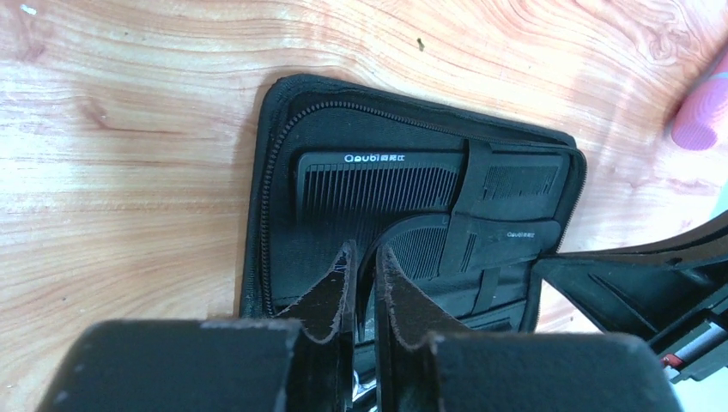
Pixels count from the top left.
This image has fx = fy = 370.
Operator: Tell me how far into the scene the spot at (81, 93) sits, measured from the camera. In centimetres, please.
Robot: approximately 9.9 centimetres
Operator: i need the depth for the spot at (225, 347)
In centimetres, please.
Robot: approximately 3.3 centimetres
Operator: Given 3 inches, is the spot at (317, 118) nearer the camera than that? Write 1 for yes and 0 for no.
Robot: 0
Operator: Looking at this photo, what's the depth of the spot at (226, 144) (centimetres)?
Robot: approximately 12.5 centimetres
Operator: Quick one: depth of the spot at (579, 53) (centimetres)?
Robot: approximately 22.8 centimetres
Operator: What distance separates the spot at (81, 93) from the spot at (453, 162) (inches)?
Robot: approximately 5.7 inches
